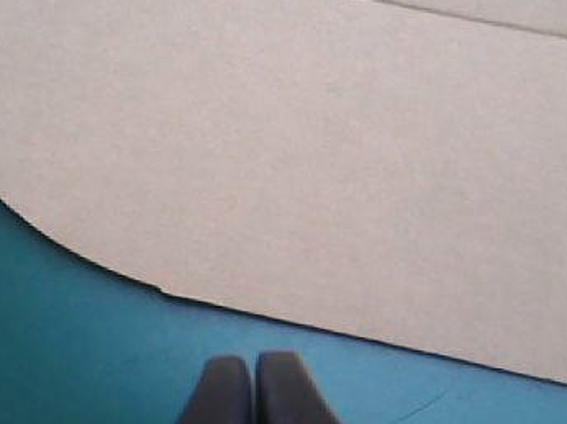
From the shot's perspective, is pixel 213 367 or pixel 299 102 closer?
pixel 213 367

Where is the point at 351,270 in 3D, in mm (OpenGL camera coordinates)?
(18, -16, -216)

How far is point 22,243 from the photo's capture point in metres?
0.206

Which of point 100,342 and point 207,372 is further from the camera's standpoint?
point 100,342

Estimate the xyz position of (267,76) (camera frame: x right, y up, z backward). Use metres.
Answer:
(-0.004, 0.038, -0.227)

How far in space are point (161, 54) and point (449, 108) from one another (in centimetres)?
8.2

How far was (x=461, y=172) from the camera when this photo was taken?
22.6 centimetres

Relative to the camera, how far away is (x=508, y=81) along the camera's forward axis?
0.774ft

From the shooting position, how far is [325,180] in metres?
0.220

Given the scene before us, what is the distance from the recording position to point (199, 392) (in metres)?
0.103

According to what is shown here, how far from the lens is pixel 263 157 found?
0.219 m

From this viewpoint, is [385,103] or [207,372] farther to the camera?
[385,103]

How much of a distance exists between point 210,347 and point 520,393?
3.12 inches

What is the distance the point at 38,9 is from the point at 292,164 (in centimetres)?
8.4

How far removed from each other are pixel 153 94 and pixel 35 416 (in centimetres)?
9.0

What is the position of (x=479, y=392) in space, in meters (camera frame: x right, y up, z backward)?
(0.049, -0.046, -0.209)

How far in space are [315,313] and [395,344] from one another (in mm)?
22

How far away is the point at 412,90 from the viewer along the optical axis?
0.231 m

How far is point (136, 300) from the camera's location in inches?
8.06

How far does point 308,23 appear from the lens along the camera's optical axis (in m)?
0.233

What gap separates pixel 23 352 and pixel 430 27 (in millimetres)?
144
